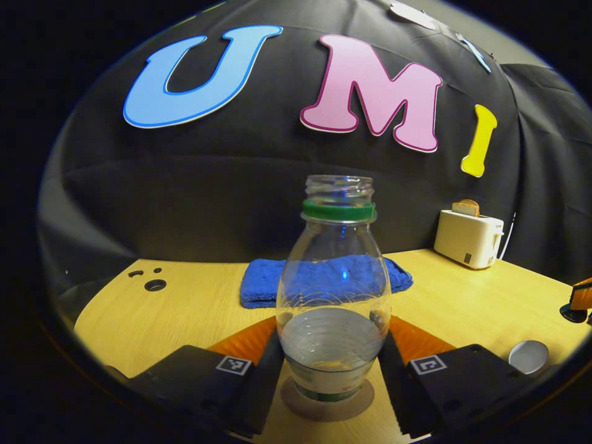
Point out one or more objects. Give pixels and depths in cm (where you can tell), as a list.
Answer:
- water bottle (335, 290)
- folded blue towel (258, 283): 29.8 cm
- white teacup (528, 356)
- white toaster (467, 237): 33.2 cm
- round brown coaster (327, 412)

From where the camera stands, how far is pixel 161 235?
0.359m

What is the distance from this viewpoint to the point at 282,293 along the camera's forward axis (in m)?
0.091

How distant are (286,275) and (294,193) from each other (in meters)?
0.300

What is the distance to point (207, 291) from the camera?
296mm

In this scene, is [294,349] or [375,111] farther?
[375,111]

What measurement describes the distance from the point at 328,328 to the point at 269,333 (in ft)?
0.139

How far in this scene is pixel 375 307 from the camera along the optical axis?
8.0cm

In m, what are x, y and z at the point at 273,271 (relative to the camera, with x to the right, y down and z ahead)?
(-0.042, 0.099, 0.343)

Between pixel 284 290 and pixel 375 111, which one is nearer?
pixel 284 290

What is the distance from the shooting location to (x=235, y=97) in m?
0.279

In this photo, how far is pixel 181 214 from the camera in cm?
35.0

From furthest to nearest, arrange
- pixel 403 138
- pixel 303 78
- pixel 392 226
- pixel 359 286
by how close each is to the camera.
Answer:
pixel 392 226, pixel 403 138, pixel 303 78, pixel 359 286

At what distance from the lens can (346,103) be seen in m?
0.309

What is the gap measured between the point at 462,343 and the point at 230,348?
27.9 cm

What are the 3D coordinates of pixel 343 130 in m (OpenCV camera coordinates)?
(0.083, -0.200, 0.333)

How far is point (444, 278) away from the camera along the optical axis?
31.8 cm

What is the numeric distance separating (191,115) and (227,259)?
0.338 m
